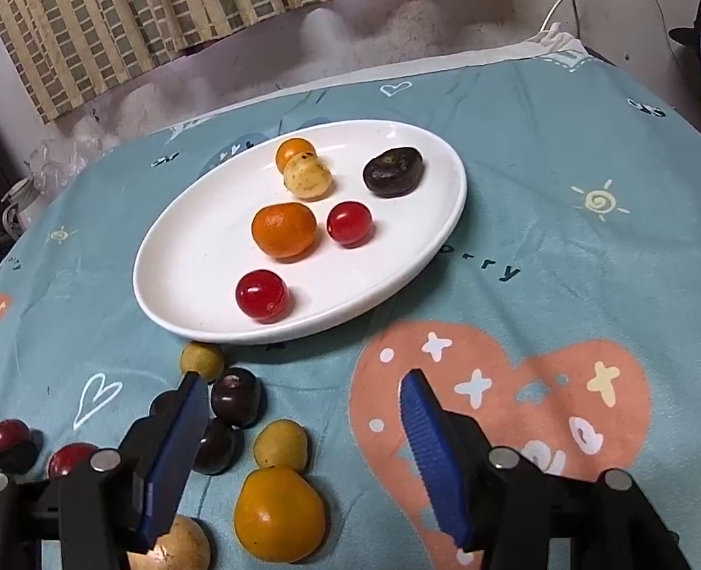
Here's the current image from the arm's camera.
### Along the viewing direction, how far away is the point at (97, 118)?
about 1112 mm

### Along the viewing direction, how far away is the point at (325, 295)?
about 253 mm

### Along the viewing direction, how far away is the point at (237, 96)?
about 1067 mm

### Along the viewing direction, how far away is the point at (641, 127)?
about 276 mm

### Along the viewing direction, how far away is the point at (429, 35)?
about 902 mm

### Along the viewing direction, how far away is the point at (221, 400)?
about 196 mm

